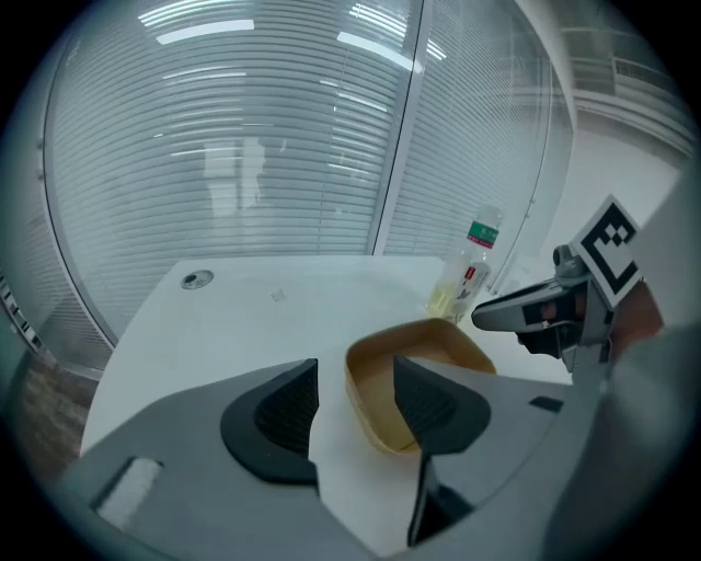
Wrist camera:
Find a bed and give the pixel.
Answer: I'd need a view that shows the bed, and this one doesn't.
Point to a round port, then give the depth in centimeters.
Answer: (197, 279), 24.6cm
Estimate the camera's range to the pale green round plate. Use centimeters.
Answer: I don't see any pale green round plate in this image.
